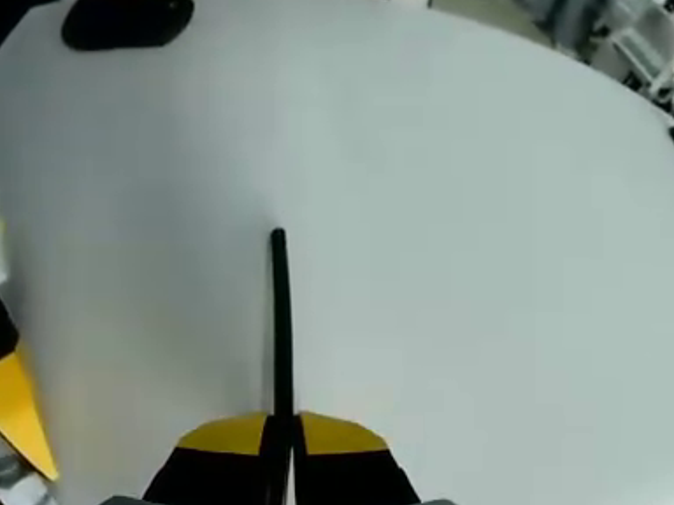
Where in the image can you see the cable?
[279, 305]

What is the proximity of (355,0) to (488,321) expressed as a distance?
28.9 centimetres

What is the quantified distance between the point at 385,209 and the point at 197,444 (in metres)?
0.132

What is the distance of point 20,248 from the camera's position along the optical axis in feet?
0.390

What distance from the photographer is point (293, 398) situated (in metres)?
0.127

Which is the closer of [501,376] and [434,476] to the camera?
[434,476]

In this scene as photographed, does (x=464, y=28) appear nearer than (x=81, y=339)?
No

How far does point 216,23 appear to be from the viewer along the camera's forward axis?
0.723 ft

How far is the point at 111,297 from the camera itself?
12.4 cm

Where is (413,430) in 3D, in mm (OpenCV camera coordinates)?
(32, 69, 133)

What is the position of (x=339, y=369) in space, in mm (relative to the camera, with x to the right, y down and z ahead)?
(2, 44, 137)

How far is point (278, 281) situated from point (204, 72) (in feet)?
0.456

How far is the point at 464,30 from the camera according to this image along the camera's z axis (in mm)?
309

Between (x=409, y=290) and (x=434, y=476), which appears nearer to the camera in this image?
(x=434, y=476)

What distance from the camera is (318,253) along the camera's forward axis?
0.157 meters

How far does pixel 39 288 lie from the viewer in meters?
0.115

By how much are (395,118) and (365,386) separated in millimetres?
152

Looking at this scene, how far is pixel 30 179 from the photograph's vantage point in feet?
0.438
